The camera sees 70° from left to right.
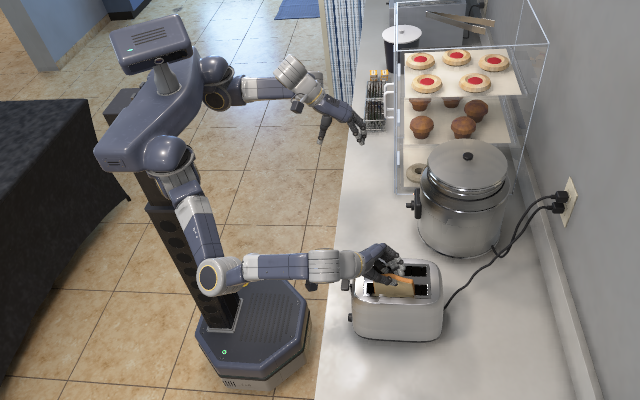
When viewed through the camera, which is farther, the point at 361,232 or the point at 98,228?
the point at 98,228

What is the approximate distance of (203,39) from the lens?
4.93 meters

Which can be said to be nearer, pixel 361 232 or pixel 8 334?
pixel 361 232

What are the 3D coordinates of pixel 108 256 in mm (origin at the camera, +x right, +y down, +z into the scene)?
(-1299, 347, 2827)

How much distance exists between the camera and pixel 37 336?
8.099ft

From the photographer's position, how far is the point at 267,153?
338.2cm

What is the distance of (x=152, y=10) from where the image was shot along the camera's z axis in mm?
5708

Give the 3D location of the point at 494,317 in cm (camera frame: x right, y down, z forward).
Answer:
(47.5, 32.0, 125.2)

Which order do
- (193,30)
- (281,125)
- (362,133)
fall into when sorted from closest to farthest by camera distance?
(362,133) → (281,125) → (193,30)

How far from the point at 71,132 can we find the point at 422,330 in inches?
91.40

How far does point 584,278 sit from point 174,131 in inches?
42.87

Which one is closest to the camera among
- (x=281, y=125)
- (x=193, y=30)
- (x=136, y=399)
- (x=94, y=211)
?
(x=136, y=399)

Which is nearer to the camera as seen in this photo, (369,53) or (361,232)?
(361,232)

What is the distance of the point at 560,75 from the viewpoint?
1.26 metres

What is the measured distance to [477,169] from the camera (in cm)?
125.5

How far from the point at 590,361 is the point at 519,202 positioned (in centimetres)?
61.7

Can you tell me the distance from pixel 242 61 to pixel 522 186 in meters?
3.49

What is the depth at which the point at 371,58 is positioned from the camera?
2352mm

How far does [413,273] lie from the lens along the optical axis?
121.0 cm

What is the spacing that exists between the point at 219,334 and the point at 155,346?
0.50 meters

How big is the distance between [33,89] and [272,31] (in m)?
2.45

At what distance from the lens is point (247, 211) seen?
2.97m

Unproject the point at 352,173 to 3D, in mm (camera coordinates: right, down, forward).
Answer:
(123, -100, 1738)
